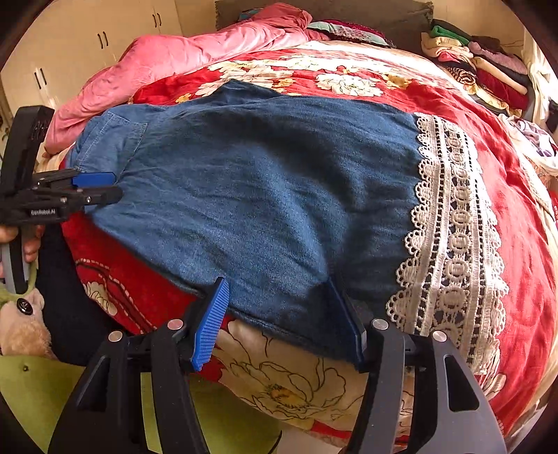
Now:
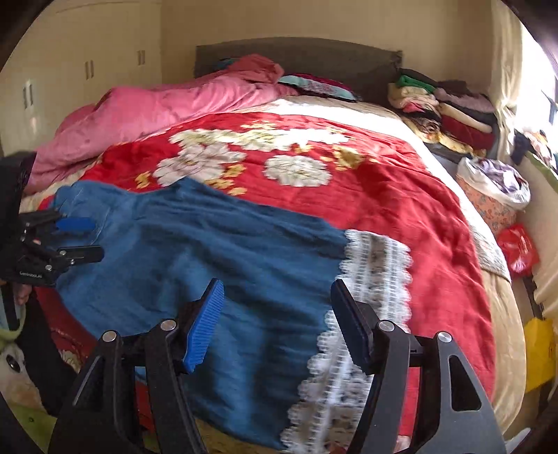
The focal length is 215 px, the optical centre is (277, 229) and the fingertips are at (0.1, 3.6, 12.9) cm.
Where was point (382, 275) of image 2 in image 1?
[460, 155]
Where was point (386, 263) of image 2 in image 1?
[461, 143]
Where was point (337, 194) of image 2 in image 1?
[393, 103]
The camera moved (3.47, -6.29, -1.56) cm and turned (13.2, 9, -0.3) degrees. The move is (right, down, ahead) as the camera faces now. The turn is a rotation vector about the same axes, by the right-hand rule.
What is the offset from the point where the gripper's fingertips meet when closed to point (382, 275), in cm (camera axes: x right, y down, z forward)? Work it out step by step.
In image 1: (460, 155)
Lens distortion: too large to triangulate
Depth by eye ≈ 16.5 cm
Right of the camera ≈ 9.0 cm
Down from the camera ≈ 3.9 cm
From the fingertips = (right, down, depth) − fingertips = (9.0, 3.9, 16.5) − (0.1, 3.6, 12.9) = (8.9, 0.3, 3.6) cm
Between the fingers? no
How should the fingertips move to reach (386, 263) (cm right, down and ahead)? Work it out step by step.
In image 1: (461, 143)
Lens distortion: too large to triangulate
Depth by eye ≈ 17.3 cm
Right of the camera ≈ 9.8 cm
Down from the camera ≈ 3.0 cm
From the fingertips = (right, down, depth) − fingertips = (9.8, 3.0, 17.3) − (0.1, 3.6, 12.9) = (9.7, -0.6, 4.4) cm
Between the fingers? no
